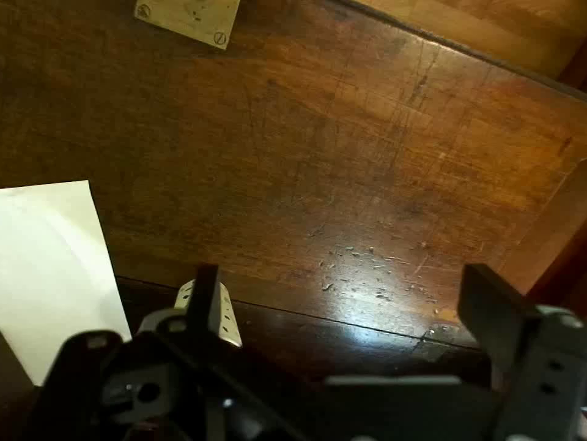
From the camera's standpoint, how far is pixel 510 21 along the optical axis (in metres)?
1.143

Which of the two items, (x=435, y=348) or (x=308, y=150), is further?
(x=435, y=348)

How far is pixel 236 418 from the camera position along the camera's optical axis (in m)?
0.096

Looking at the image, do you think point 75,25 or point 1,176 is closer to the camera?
point 75,25

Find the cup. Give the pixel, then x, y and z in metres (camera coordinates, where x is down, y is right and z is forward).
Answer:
(230, 318), at (0.102, -0.066, 0.462)

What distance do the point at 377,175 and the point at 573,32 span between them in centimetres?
102.9

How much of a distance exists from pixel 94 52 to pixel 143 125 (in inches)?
2.89

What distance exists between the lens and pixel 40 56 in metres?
0.366

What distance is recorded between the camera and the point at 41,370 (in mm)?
549

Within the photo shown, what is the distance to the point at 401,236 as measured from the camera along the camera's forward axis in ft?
1.693

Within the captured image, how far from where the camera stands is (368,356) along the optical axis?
0.616m

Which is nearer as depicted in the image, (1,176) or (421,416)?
(421,416)

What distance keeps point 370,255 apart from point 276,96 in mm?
218

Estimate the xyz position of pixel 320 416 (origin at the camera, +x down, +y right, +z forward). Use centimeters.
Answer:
(3.3, 0.4, 7.7)

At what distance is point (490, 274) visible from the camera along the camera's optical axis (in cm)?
15.1

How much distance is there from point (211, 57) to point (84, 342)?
333mm

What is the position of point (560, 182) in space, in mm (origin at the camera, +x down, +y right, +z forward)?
(-40, 283, 503)

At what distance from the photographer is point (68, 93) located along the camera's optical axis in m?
0.385
